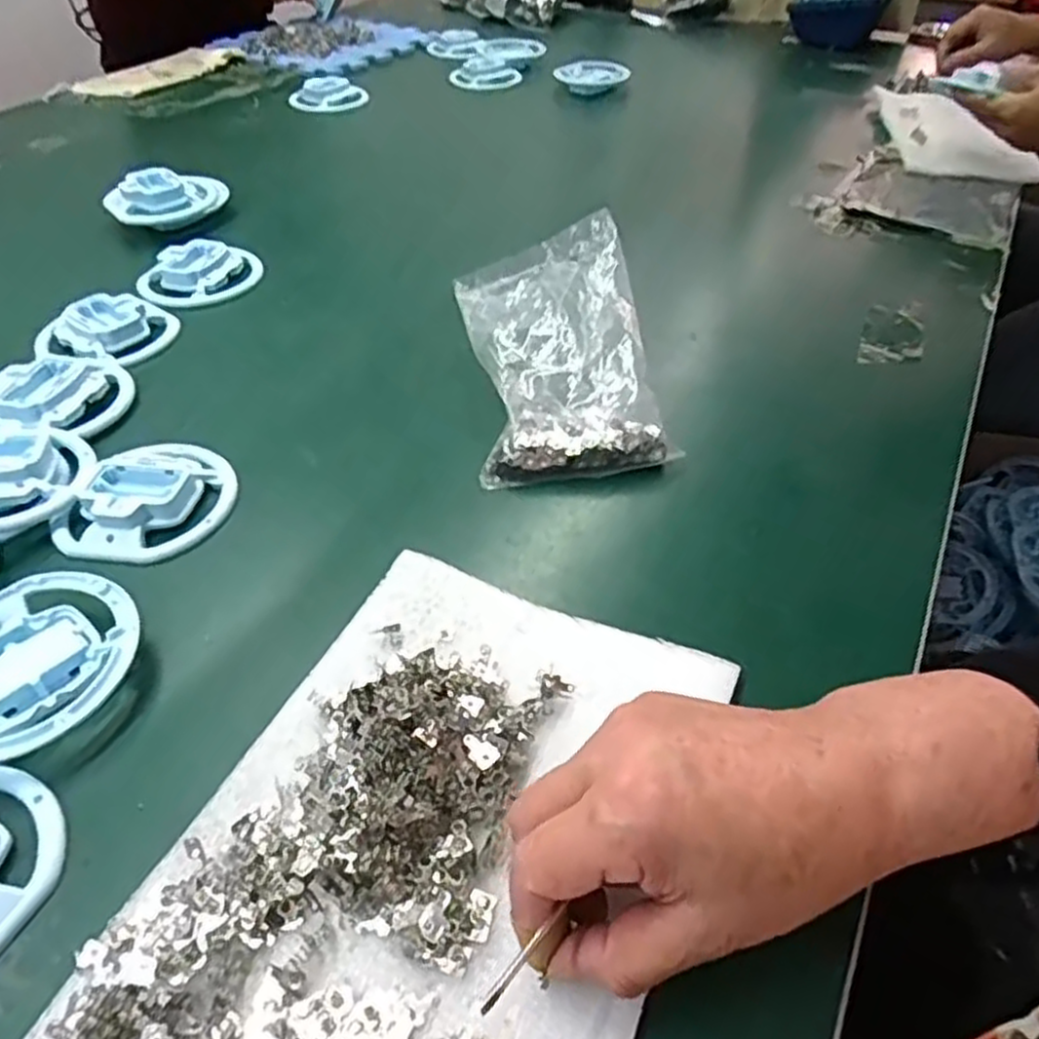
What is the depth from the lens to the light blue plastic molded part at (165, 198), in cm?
73.0
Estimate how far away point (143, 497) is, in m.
0.440
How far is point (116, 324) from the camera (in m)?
0.578
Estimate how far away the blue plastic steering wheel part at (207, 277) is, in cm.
65.3
